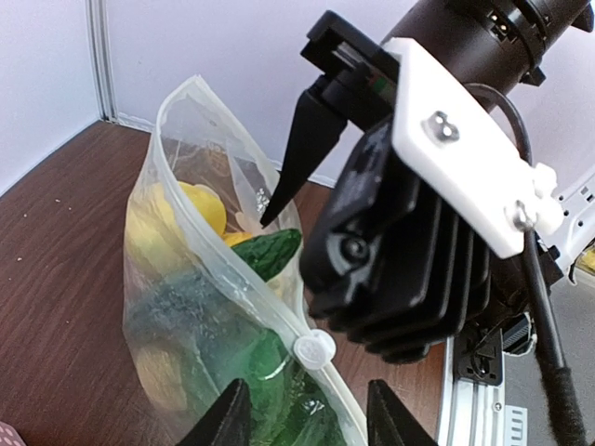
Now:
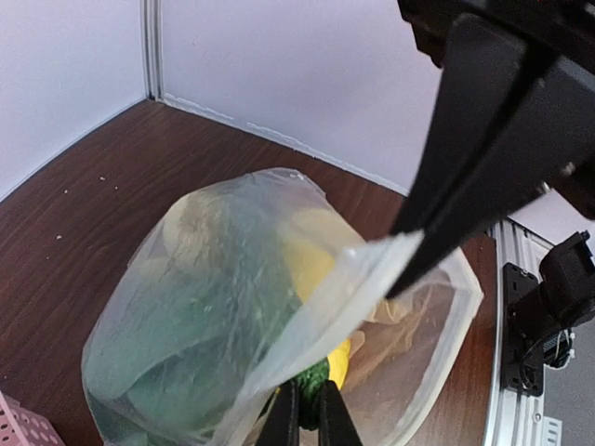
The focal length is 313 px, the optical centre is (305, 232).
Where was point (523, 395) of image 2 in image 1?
[481, 385]
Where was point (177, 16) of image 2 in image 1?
[123, 36]
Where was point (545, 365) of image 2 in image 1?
[504, 353]
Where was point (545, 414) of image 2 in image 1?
[506, 403]
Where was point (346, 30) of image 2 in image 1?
[278, 36]
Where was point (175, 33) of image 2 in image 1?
[122, 54]
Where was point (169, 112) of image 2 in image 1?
[122, 131]
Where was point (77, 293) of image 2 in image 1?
[36, 309]
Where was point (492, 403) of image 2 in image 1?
[445, 396]
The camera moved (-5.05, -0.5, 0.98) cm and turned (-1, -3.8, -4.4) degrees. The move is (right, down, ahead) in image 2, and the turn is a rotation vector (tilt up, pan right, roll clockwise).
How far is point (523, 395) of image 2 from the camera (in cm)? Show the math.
In image 1: (481, 385)
Lens distortion: too large to triangulate
Depth: about 27.6 cm
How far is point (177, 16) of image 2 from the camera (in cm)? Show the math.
In image 1: (123, 36)
Lens distortion: too large to triangulate
Depth: about 45.3 cm
